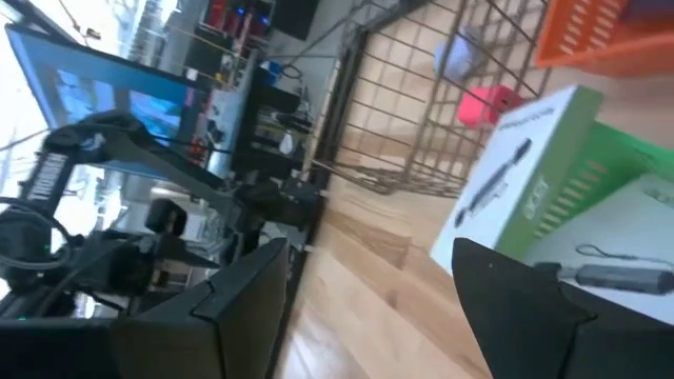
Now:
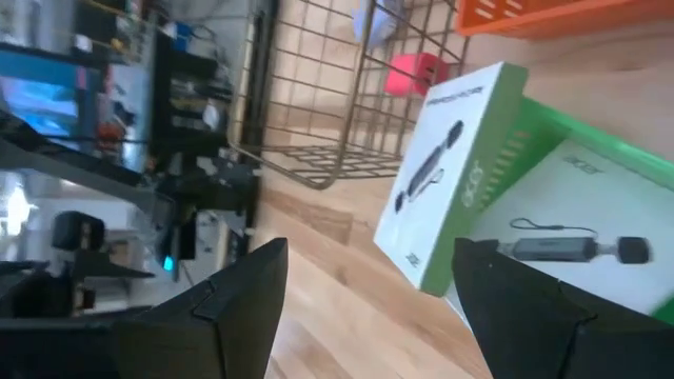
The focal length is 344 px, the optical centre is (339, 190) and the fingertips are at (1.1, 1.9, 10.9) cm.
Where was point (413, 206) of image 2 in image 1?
[474, 221]
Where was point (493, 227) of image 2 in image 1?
[556, 251]
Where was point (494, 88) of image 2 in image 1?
[566, 108]
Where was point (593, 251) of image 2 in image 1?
[670, 284]
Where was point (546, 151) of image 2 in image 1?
[622, 182]
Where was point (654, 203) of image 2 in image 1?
out of view
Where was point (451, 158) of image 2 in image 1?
[516, 174]
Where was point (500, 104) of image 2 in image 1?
[571, 123]
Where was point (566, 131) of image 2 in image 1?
[646, 160]
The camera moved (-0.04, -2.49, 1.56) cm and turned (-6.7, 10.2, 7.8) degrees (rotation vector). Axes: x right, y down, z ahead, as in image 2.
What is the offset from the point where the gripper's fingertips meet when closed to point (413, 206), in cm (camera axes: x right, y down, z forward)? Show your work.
Same point in image 1: (474, 221)
Lens distortion: small
With the camera's turn undone = (474, 221) rotated by (6.7, -10.2, -7.8) degrees = (407, 167)
Disparity in y = 167 - 206 = -39 px
Pixels from centre = 167 - 190 = -23 px
Depth = (focal length * move down - pixels from centre * move ahead) / disparity = (344 * (-2.49) - (-23) * 1.56) / (-39) = (-856.56 - (-35.88)) / (-39) = -820.68 / (-39) = 21.0 cm
Right of the camera = (x - centre x) * depth / focal length = (413 - 339) * 21.0 / 344 = 4.5 cm
Down from the camera = (y - centre y) * depth / focal length = (206 - 190) * 21.0 / 344 = 1.0 cm
Offset = (right, down, depth) - fingertips = (4.5, 1.0, 21.0) - (1.1, 1.9, 10.9) = (3.4, -0.9, 10.1) cm
Would closing now pinch that exact spot? no
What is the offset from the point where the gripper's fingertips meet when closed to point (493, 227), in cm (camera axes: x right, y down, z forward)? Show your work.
Same point in image 1: (556, 251)
Lens distortion: small
With the camera's turn undone = (556, 251) rotated by (6.7, -10.2, -7.8) degrees = (480, 184)
Disparity in y = 184 - 227 = -43 px
Pixels from centre = 184 - 190 = -6 px
Depth = (focal length * move down - pixels from centre * move ahead) / disparity = (344 * (-2.49) - (-6) * 1.56) / (-43) = (-856.56 - (-9.36)) / (-43) = -847.2 / (-43) = 19.7 cm
Right of the camera = (x - centre x) * depth / focal length = (493 - 339) * 19.7 / 344 = 8.8 cm
Down from the camera = (y - centre y) * depth / focal length = (227 - 190) * 19.7 / 344 = 2.1 cm
Offset = (right, down, depth) - fingertips = (8.8, 2.1, 19.7) - (1.1, 1.9, 10.9) = (7.7, 0.2, 8.8) cm
Would closing now pinch that exact spot? no
